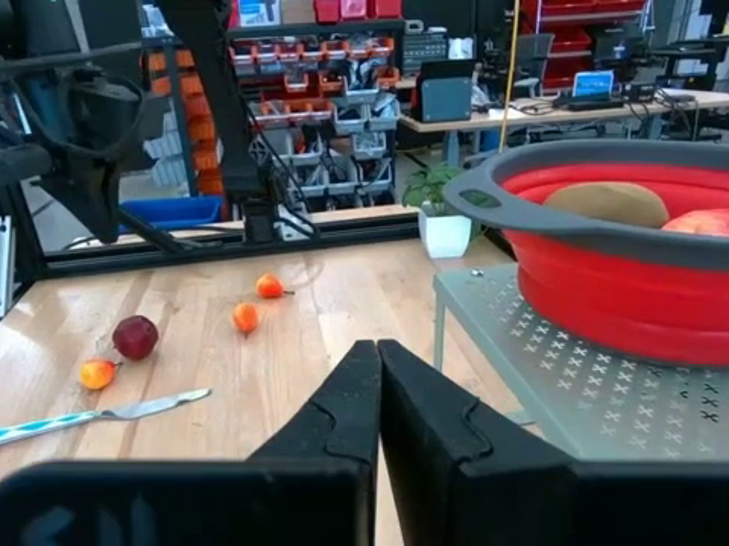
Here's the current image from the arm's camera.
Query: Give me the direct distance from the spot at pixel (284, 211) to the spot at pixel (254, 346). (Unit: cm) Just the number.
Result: 33.5
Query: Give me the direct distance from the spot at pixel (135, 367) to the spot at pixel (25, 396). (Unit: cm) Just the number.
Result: 11.1
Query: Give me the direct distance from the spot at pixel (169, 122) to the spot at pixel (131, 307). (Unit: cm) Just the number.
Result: 231.5
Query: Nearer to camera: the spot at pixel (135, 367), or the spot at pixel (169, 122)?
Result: spot at pixel (135, 367)
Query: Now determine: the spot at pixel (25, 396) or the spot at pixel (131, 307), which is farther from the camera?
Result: spot at pixel (131, 307)
